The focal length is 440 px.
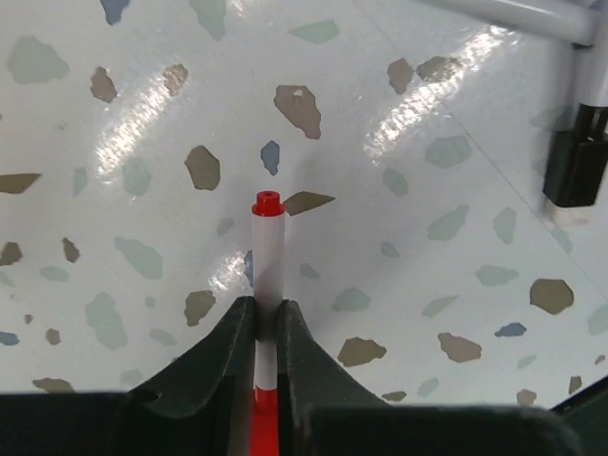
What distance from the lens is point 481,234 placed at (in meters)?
0.16

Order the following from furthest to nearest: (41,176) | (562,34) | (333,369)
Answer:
(41,176), (562,34), (333,369)

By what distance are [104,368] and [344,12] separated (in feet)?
0.56

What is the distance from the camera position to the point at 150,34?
0.452 ft

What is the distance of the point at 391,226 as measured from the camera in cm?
16.2

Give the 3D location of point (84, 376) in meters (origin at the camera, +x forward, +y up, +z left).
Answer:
(0.191, -0.066, 0.098)

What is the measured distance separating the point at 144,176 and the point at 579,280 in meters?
0.17

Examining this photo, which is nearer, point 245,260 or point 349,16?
point 349,16

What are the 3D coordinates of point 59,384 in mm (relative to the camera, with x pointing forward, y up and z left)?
(193, -71, 110)

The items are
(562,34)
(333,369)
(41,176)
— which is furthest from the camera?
(41,176)

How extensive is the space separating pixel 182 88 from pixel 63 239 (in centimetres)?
7.5

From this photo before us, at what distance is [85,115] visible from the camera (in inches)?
5.81

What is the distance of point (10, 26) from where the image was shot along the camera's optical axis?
0.14 meters

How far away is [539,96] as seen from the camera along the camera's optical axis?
14.4 centimetres

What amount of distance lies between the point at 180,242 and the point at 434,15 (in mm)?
115

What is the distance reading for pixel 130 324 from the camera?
0.589 ft

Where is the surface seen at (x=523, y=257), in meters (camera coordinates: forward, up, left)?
(0.166, -0.011, -0.082)

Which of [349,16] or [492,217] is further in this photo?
[492,217]

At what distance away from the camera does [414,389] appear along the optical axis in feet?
0.62

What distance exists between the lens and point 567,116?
146mm

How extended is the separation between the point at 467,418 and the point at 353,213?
0.421 ft

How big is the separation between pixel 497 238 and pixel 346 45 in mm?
87
